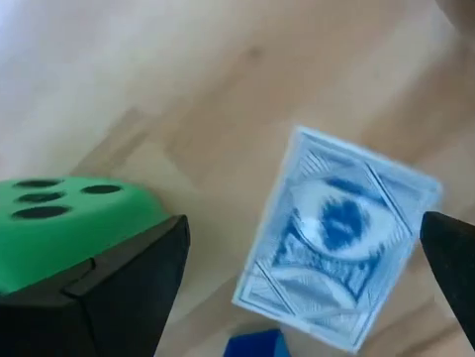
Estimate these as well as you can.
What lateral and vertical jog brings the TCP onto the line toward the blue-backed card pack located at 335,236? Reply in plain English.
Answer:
The in-plane displacement between the gripper axis and the blue-backed card pack located at 335,236 amounts to 1.3 centimetres to the right and 2.0 centimetres down.
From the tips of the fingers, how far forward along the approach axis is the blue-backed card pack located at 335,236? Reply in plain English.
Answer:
The gripper's remaining advance to be level with the blue-backed card pack located at 335,236 is 3.0 centimetres.
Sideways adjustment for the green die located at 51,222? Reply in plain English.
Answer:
In the left-right direction, the green die located at 51,222 is displaced from the claw by 8.7 centimetres to the left.
